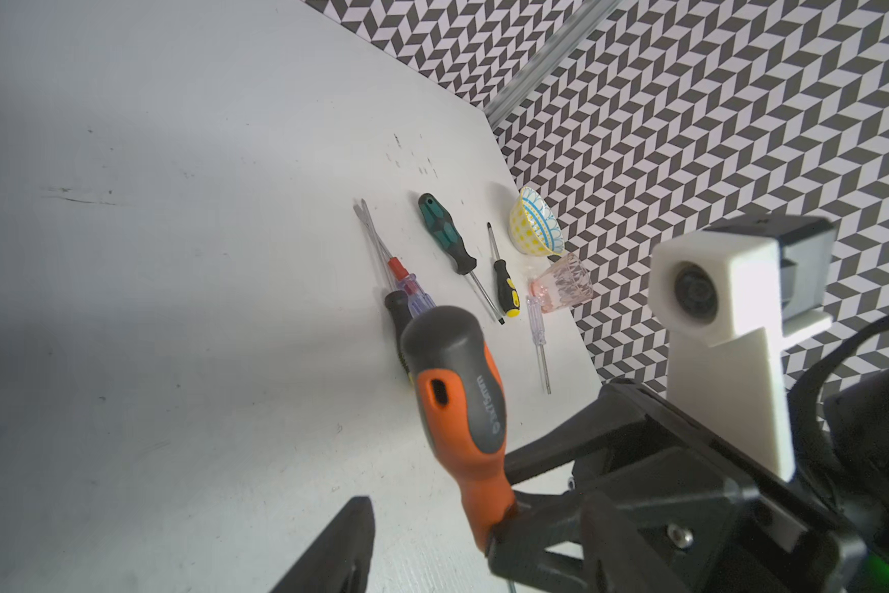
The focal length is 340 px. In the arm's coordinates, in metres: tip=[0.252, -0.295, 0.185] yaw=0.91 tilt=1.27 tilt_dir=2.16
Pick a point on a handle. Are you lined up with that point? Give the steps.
Handle: pixel (459, 383)
Where the gripper would land if lowered vertically: (241, 544)
Gap right in the image ≈ -0.010 m (as if seen from straight overhead; perspective puts the point's pixel right of the landing spot)
Gap up in the image ≈ 0.026 m
Image right, in the arm's axes = (cos(yaw), sin(yaw)) = (cos(0.91), sin(0.91)) = (0.614, 0.790)
Image up, in the arm's axes = (-sin(yaw), cos(yaw)) = (-0.790, 0.614)
Move = gap right · image right + gap up · image up = -0.010 · (0.614, 0.790) + 0.026 · (-0.790, 0.614) = (-0.027, 0.008) m
New position = tip + move = (0.252, -0.295) + (-0.027, 0.008) = (0.225, -0.287) m
Length of the move = √((-0.027)² + 0.008²) = 0.028 m
Lined up (within 0.02 m)? 0.028 ≥ 0.02, so no
